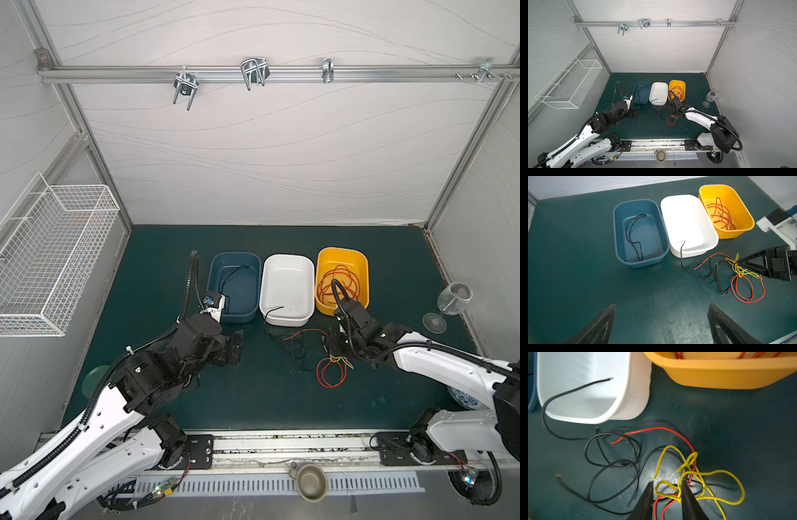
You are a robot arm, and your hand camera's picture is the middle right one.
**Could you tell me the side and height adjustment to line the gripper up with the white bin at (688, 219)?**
Correction is 12.7 centimeters right and 3.8 centimeters up.

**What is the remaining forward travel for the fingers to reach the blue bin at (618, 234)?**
25.4 centimeters more.

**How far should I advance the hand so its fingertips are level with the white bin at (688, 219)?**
Approximately 37.8 centimeters.

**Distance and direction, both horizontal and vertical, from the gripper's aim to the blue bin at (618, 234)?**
Jog 13.9 centimeters left and 0.9 centimeters up.

